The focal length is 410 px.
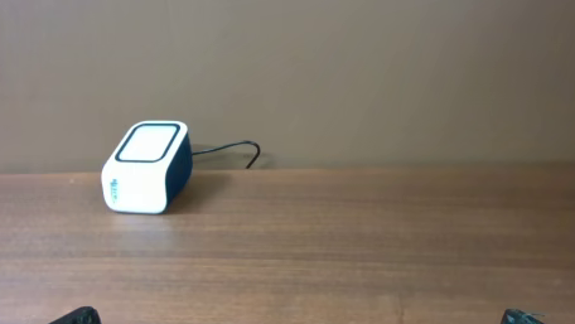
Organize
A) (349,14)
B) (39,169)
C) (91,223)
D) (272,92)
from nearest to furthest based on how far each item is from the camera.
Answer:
1. (91,223)
2. (349,14)
3. (272,92)
4. (39,169)

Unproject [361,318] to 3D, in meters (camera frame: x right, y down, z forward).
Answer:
(0.063, 0.133, 0.341)

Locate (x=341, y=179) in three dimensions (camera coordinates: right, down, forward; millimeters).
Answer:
(78, 26, 593)

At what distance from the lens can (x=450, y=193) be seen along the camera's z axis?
536 mm

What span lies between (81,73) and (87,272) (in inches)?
13.20

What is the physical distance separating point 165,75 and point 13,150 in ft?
1.01

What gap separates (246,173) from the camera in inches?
24.87

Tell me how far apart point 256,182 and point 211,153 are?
10.6 centimetres

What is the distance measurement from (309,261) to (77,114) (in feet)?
1.51

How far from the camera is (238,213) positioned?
1.708ft

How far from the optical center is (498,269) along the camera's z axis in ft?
1.27

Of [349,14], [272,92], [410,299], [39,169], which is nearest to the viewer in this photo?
[410,299]

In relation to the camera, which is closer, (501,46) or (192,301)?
(192,301)

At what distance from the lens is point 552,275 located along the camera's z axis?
0.37m

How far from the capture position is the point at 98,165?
68.8cm

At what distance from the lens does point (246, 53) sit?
1.938 feet

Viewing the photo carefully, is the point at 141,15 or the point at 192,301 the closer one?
the point at 192,301

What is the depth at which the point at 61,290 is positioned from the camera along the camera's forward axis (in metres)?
0.40

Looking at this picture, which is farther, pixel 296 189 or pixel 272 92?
pixel 272 92

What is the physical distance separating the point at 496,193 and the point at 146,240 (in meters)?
0.44

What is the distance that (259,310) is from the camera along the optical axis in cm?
35.7

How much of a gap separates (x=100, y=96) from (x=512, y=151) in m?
0.64

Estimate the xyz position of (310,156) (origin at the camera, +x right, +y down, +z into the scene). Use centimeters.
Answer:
(3.7, -0.7, 64.5)
